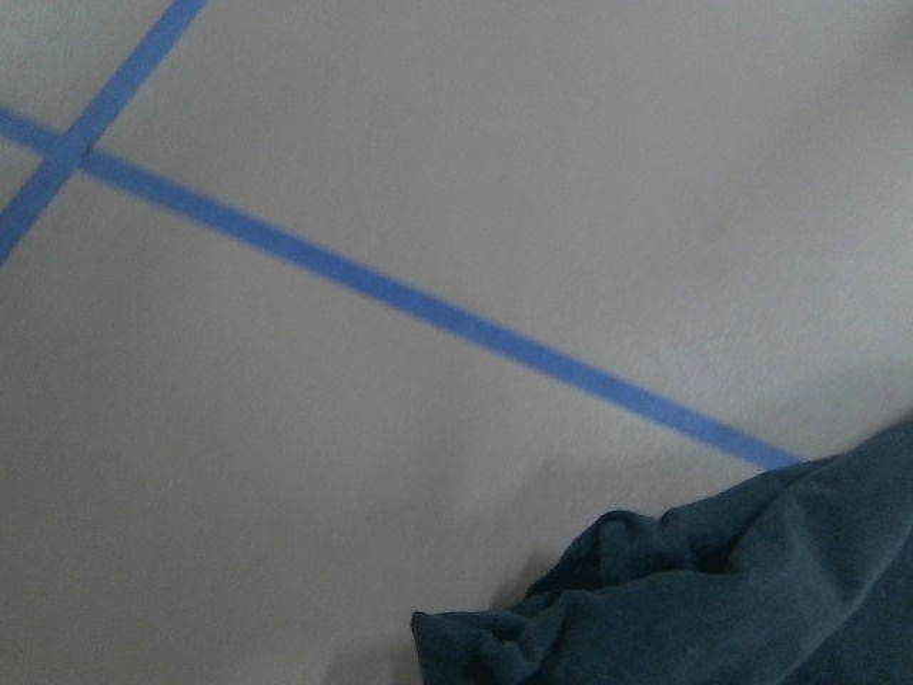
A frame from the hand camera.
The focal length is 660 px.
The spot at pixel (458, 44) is 0.0 cm above the table.
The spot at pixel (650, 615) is 1.8 cm above the table.
